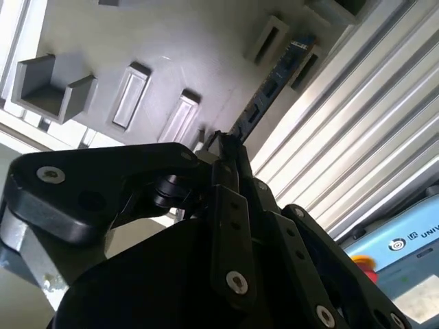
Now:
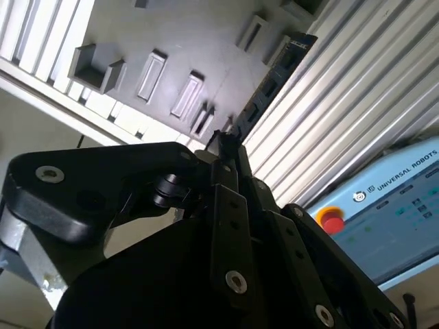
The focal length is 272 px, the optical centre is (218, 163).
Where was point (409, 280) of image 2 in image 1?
hidden
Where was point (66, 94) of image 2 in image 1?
[22, 118]
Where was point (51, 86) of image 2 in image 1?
[2, 107]
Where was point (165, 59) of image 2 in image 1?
[148, 75]
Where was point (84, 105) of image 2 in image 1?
[46, 131]
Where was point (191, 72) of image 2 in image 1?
[182, 92]
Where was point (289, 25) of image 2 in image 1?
[315, 28]
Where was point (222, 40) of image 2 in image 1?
[224, 49]
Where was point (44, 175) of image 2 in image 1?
on the gripper
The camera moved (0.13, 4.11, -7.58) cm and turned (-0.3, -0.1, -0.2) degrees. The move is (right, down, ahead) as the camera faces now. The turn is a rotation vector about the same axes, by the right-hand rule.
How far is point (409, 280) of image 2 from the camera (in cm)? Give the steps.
In image 1: hidden, so can't triangulate
Estimated depth ≈ 176.6 cm
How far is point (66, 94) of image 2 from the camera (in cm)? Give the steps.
In image 1: (22, 118)
Lens distortion: small
Without the rotation = (22, 118) rotated by (0.3, 0.1, 0.2) degrees = (23, 116)
Disparity in x = 23 − 66 = -43 px
Pixels from centre = 23 − 218 = -195 px
Depth = (focal length × move right − pixels from centre × move ahead) / disparity = (272 × 0.13 − (-195) × (-7.58)) / (-43) = (35.36 − 1478.1) / (-43) = -1442.74 / (-43) = 33.6 cm
